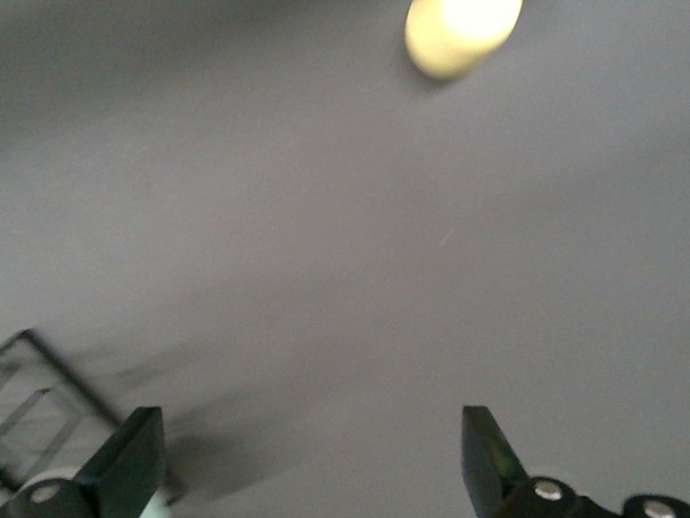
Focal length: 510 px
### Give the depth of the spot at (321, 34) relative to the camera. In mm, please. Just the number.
415

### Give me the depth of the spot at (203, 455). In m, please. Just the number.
0.506

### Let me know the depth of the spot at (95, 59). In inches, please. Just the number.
16.1

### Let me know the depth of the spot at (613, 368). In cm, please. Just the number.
50.8

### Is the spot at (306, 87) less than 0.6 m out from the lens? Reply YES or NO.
YES.

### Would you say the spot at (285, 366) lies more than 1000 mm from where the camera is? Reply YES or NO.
NO.

